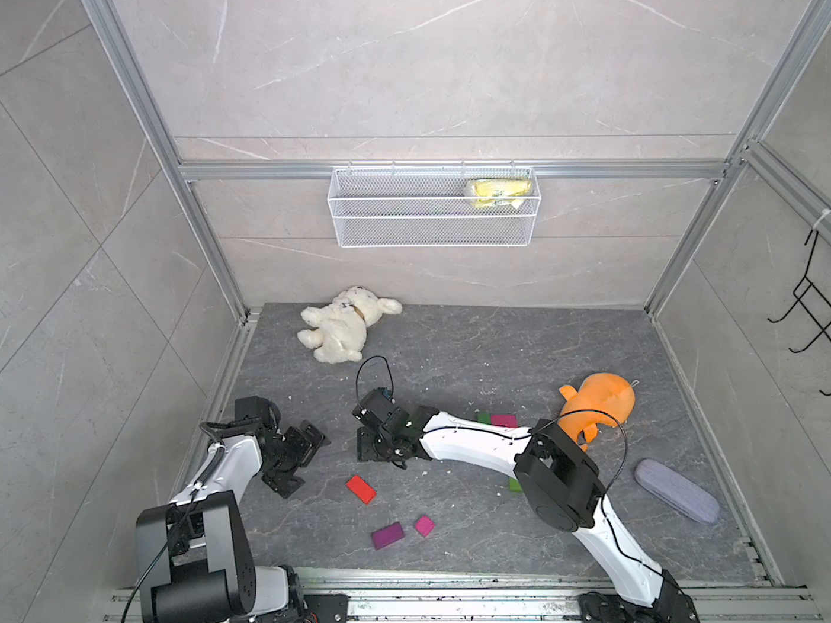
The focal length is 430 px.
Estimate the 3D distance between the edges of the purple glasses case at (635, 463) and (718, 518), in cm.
17.1
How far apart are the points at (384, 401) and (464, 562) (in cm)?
34.7
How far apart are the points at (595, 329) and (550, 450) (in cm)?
67.6
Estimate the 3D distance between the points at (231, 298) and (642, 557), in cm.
113.9
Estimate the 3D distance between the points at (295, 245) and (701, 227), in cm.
100.0
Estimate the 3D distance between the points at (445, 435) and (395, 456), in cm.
11.3
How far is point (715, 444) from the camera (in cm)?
102.2
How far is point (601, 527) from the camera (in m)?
0.589
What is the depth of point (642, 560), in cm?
62.4
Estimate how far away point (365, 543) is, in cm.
83.6
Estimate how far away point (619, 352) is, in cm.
114.1
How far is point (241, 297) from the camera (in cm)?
122.9
